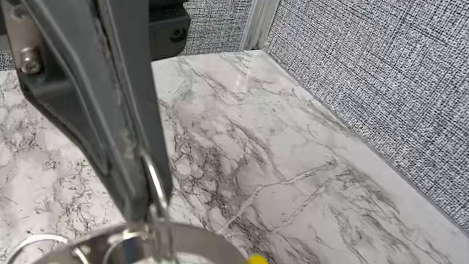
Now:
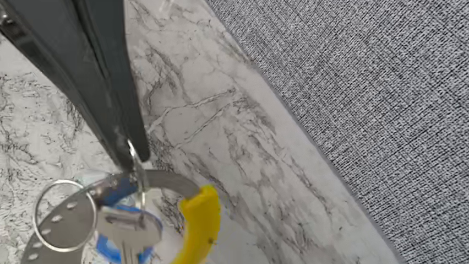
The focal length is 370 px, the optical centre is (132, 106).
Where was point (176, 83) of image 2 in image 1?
[265, 158]
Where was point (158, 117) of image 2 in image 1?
[248, 197]
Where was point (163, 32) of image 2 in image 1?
[243, 105]
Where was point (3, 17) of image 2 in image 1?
moved
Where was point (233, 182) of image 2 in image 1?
out of view
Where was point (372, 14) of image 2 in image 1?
out of view
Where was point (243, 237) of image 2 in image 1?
out of view
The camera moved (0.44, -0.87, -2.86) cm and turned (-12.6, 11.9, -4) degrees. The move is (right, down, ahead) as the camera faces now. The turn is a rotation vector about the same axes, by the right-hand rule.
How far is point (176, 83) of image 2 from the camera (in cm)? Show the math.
Same point in image 1: (265, 158)
Lens distortion: small
Corrected for the turn = (265, 158) rotated by (12.6, -11.9, 4) degrees = (181, 81)
Shift in x = 181 - 176 = 5 px, too small to triangulate
Depth by eye ≈ 64.2 cm
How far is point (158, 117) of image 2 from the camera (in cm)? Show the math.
Same point in image 1: (248, 197)
Lens distortion: small, but non-square pixels can throw off triangulation
Depth by eye ≈ 57.9 cm
